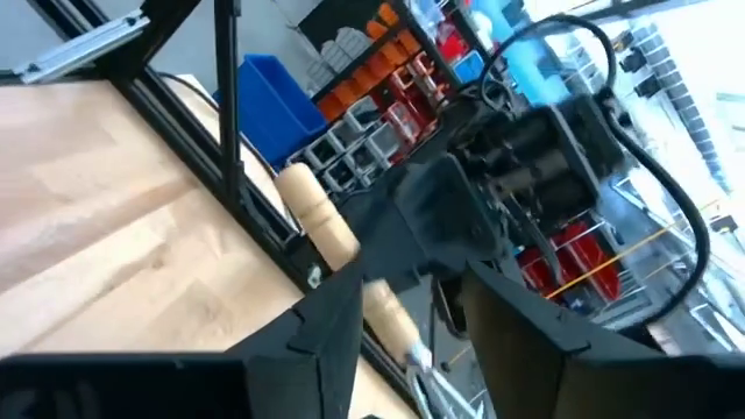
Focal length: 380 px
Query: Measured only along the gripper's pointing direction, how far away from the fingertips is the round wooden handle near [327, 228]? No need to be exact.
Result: 0.05 m
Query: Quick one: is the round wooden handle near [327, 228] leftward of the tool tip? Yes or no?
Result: yes
